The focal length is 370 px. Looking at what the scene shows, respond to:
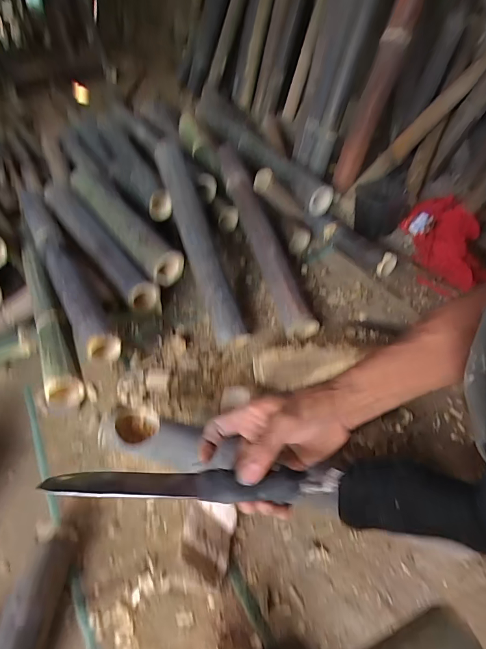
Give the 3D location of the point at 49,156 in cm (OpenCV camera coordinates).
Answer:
(-60.9, -52.8, 115.5)

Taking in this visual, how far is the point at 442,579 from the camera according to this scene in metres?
0.49

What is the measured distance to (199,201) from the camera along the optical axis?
937 millimetres

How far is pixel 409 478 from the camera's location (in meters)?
0.47

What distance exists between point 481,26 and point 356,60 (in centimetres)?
41.6

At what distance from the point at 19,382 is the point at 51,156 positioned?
73.9cm

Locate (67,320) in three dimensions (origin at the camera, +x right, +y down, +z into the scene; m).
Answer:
(-0.337, -0.007, 0.705)

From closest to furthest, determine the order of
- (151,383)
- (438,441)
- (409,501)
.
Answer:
(409,501), (438,441), (151,383)

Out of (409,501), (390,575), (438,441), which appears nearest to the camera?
(409,501)

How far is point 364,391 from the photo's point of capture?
37.7cm

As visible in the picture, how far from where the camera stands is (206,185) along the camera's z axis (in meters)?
0.96

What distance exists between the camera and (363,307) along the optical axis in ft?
2.78

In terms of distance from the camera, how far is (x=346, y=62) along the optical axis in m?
1.04

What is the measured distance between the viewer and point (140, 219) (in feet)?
2.90

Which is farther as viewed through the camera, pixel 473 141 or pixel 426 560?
pixel 473 141

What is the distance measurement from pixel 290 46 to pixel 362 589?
6.859ft

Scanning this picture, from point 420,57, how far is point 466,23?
180 mm

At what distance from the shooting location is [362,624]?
1.546 feet

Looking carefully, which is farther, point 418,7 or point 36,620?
point 418,7

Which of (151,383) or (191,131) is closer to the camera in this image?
(151,383)

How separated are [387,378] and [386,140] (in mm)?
1112

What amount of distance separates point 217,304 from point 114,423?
0.31m

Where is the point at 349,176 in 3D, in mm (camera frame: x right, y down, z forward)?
(343, -475, 1180)
